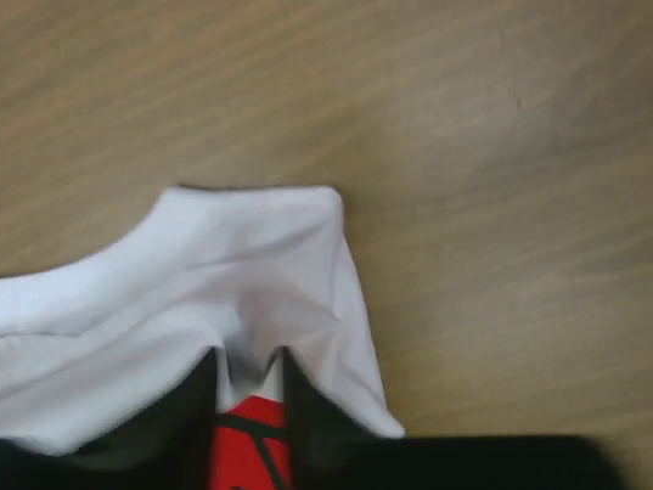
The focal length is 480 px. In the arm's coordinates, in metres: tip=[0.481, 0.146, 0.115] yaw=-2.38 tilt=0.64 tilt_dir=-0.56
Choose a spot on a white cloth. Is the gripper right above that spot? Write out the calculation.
White cloth: pixel (43, 359)
Where the gripper would land: (282, 298)
Offset right in the image ≈ -0.132 m
Offset up in the image ≈ -0.041 m
Image right, in the arm's axes = (cos(yaw), sin(yaw)) = (cos(-2.38), sin(-2.38)) = (-0.724, -0.690)
Image up, in the arm's axes = (-sin(yaw), cos(yaw)) = (0.690, -0.724)
Move = offset right × image right + offset up × image up = -0.132 × (-0.724, -0.690) + (-0.041) × (0.690, -0.724) = (0.067, 0.121) m
New position = tip + move = (0.481, 0.146) + (0.067, 0.121) = (0.548, 0.267) m
Length of the move = √(0.067² + 0.121²) = 0.138 m
Lined up (within 0.02 m)? 0.138 ≥ 0.02, so no
